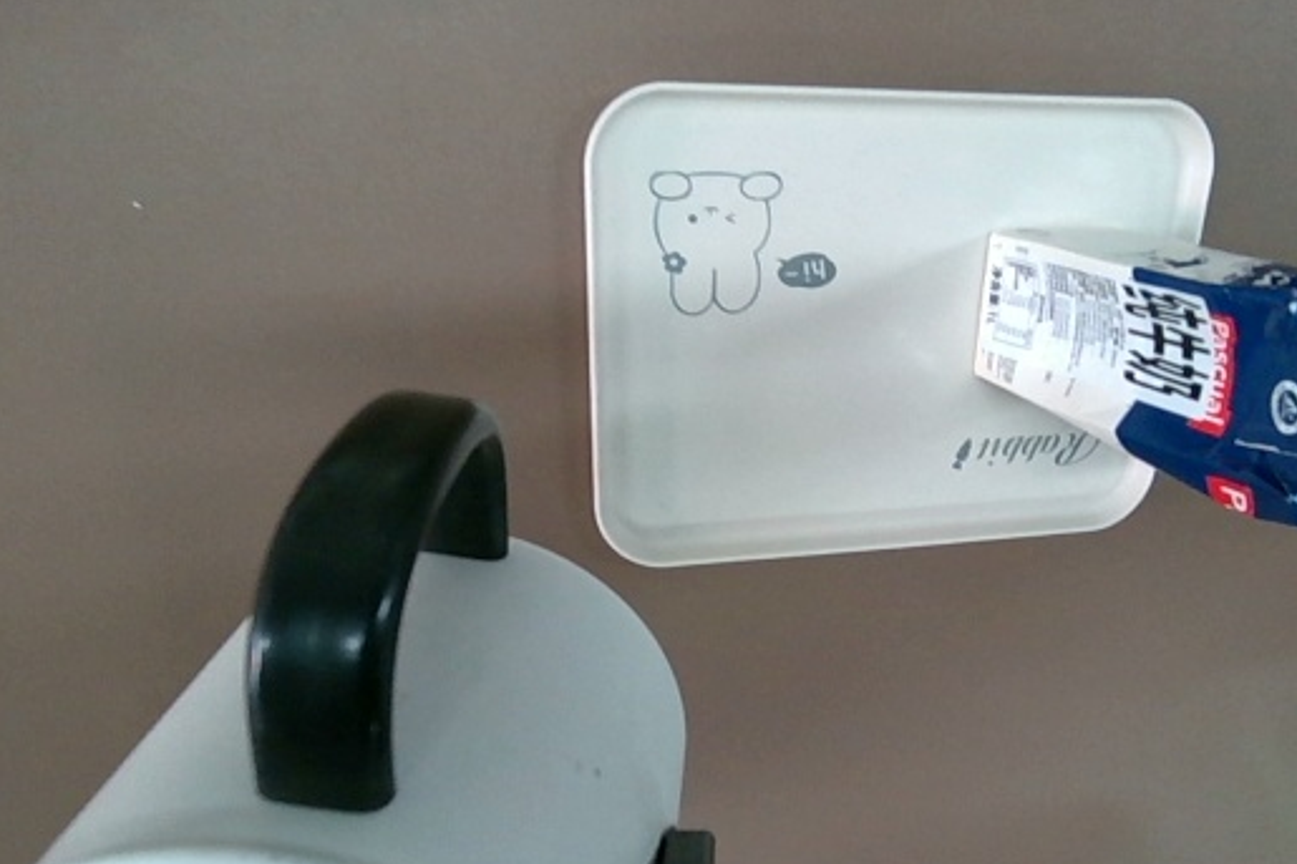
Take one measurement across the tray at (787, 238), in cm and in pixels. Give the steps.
Physical size ≈ 22.1 cm
Opposite edges: (899, 91), (899, 545)
Apparent size = 545 − 91 = 454 px
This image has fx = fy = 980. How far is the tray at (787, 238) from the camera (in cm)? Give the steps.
Distance from the camera = focal length × physical size / apparent size = 980 × 22.1 / 454 = 47.7 cm
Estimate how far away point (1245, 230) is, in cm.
50.2
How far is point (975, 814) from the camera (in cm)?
60.8
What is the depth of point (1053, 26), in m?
0.440
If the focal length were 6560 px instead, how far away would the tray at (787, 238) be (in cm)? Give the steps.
Distance from the camera = focal length × physical size / apparent size = 6560 × 22.1 / 454 = 319.3 cm
